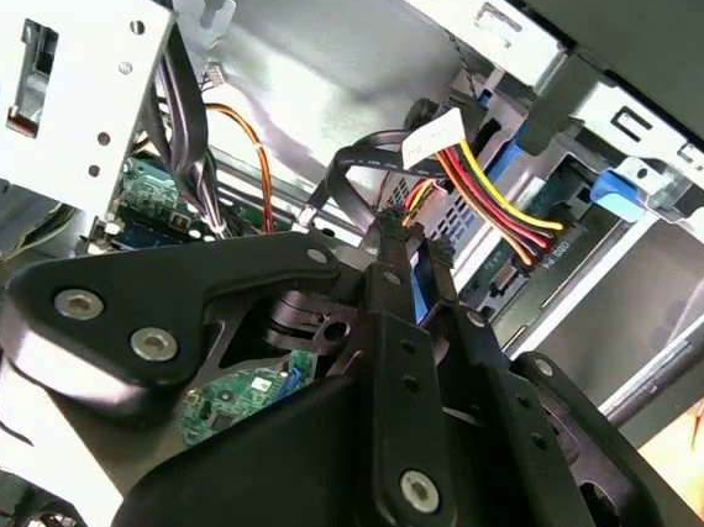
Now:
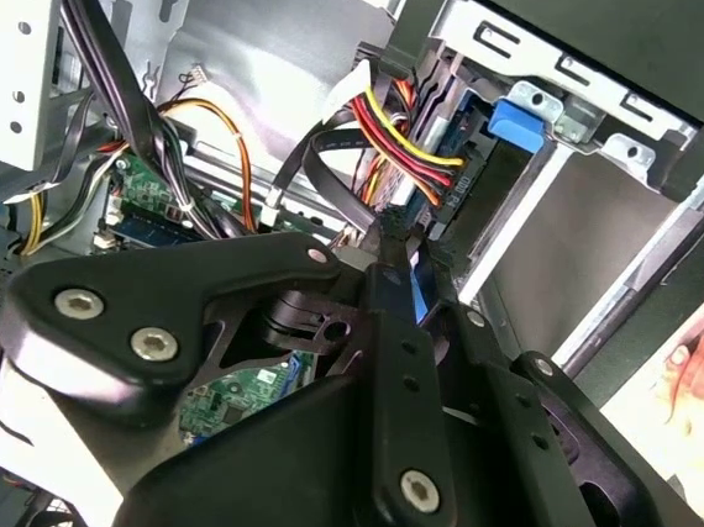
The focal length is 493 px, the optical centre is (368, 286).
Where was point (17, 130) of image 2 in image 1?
[95, 173]
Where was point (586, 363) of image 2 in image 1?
[640, 407]
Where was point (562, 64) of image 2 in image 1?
[683, 150]
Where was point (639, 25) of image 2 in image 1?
out of view
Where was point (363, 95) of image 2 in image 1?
[457, 148]
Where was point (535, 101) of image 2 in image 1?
[639, 175]
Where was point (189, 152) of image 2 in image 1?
hidden
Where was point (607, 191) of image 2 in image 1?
hidden
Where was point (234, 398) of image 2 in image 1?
[224, 405]
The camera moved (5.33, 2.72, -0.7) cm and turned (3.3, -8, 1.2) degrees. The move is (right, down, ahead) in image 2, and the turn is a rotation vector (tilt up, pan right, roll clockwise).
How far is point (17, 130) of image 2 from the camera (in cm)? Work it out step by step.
Same point in image 1: (95, 173)
Lens distortion: small
With the camera's turn undone = (95, 173) rotated by (-3.3, 8, -1.2) degrees = (180, 213)
Parallax in x = 180 - 17 = 163 px
Pixels from centre = 180 - 368 = -188 px
Depth = (focal length * move right - pixels from centre * move ahead) / parallax = (493 * 5.33 - (-188) * (-0.7)) / 163 = (2627.69 - 131.6) / 163 = 2496.09 / 163 = 15.3 cm
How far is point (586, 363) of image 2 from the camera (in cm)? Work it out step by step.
Same point in image 1: (640, 407)
Lens distortion: small
With the camera's turn undone = (640, 407) rotated by (-3.3, 8, -1.2) degrees = (747, 444)
Parallax in x = 747 - 586 = 161 px
Pixels from centre = 747 - 368 = 379 px
Depth = (focal length * move right - pixels from centre * move ahead) / parallax = (493 * 5.33 - 379 * (-0.7)) / 161 = (2627.69 - (-265.3)) / 161 = 2892.99 / 161 = 18.0 cm
